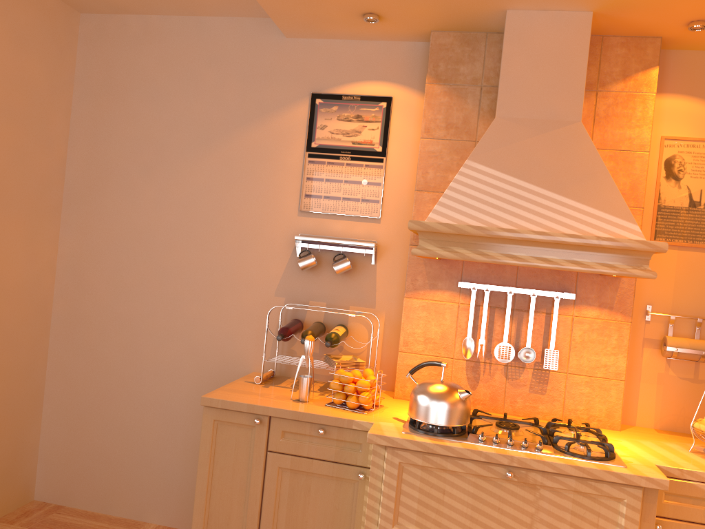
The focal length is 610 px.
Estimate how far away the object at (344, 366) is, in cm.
288.5
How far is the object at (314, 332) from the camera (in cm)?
292.1
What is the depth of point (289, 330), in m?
2.905
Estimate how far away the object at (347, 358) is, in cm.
288.5
